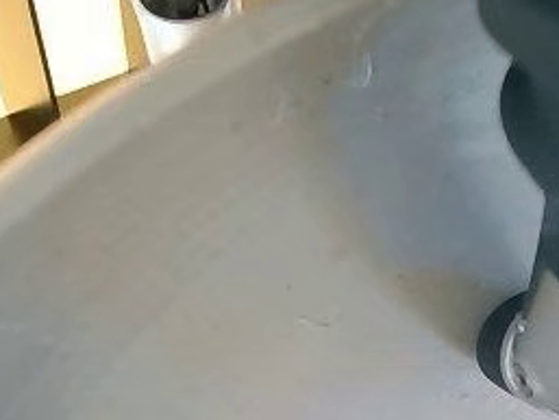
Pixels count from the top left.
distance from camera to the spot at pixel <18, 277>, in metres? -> 0.076 m.
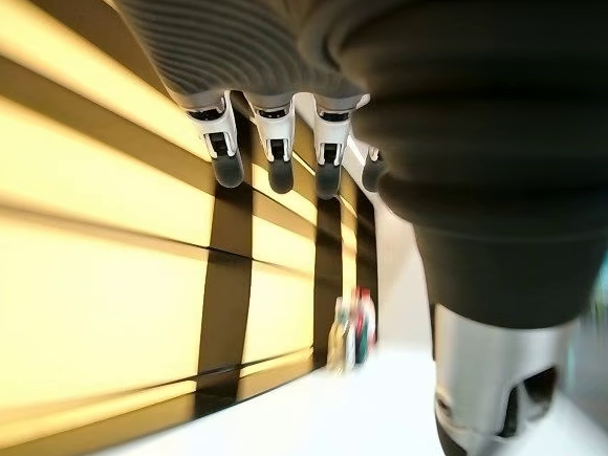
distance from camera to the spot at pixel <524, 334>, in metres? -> 0.082 m.
